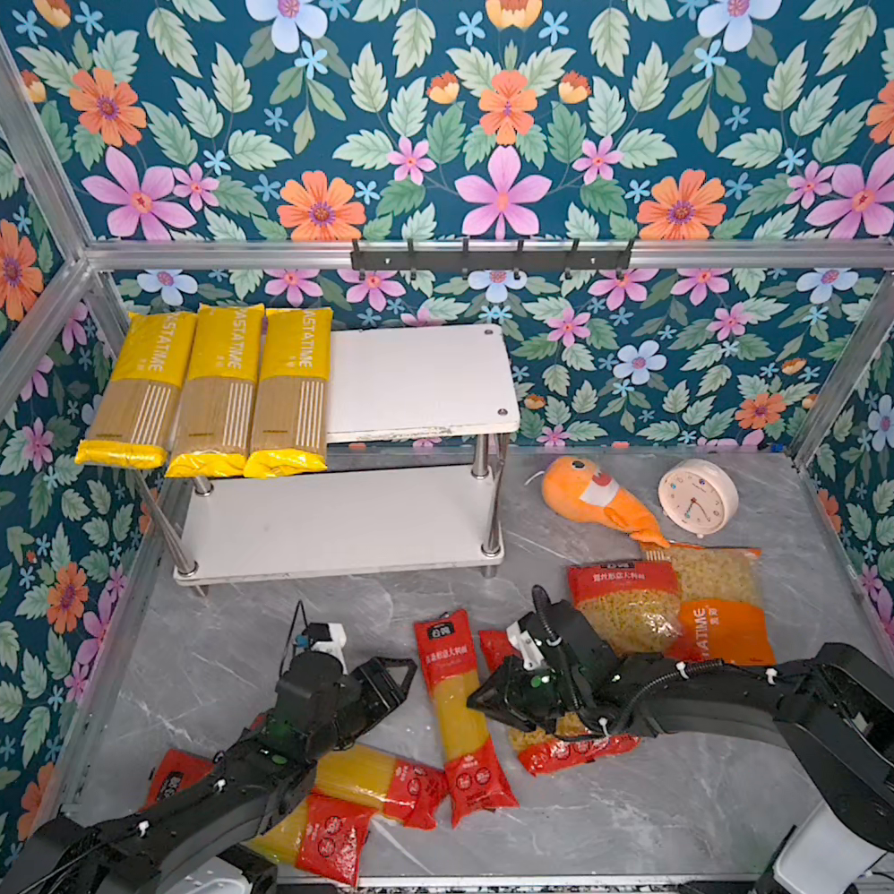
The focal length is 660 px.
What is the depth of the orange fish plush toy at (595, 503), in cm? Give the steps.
Edge pixels: (545, 466), (645, 540)
Physical span ≈ 19.9 cm
Apparent span = sqrt((645 - 545)^2 + (540 - 466)^2) = 124 px
Distance = focal length * physical span / apparent span = 660 * 19.9 / 124 = 105.9 cm
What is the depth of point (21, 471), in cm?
86.2
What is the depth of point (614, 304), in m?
1.04
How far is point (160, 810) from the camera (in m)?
0.52
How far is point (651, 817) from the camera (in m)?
0.83
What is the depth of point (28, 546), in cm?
88.3
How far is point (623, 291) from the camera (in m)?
1.02
